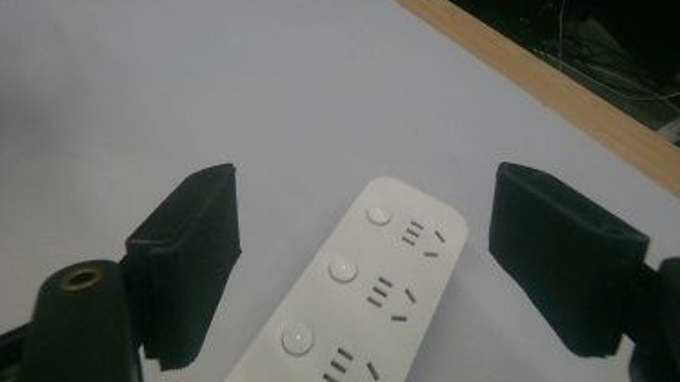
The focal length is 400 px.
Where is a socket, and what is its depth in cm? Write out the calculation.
Position in the image: (344, 331)
Edge pixels: (306, 270), (417, 350)
Apparent span = sqrt((417 - 306)**2 + (350 - 270)**2) = 137 px
Actual span ~ 6.6 cm
Depth = focal length * actual span / apparent span = 400 * 6.6 / 137 = 19.3 cm
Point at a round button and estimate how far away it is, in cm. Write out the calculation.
Position in the image: (299, 331)
Edge pixels: (282, 339), (313, 339)
Apparent span = 313 - 282 = 31 px
Actual span ~ 1.4 cm
Depth = focal length * actual span / apparent span = 400 * 1.4 / 31 = 18.1 cm
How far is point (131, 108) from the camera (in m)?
0.314
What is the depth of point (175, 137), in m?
0.299
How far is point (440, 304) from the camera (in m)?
0.235
